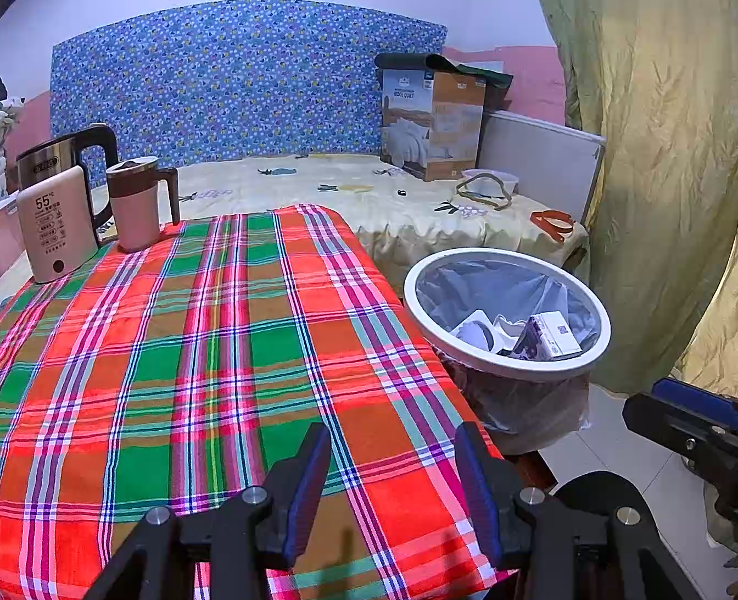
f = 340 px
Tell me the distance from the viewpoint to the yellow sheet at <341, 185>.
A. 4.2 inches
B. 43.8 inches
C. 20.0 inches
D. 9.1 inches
B.
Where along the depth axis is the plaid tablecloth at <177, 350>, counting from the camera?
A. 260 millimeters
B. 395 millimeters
A.
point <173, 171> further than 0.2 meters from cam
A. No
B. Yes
B.
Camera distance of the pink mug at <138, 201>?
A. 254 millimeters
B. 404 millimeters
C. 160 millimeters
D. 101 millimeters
B.
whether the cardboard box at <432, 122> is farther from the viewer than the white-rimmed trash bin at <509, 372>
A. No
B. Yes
B.
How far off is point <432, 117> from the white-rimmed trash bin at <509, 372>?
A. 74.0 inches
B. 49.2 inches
B.
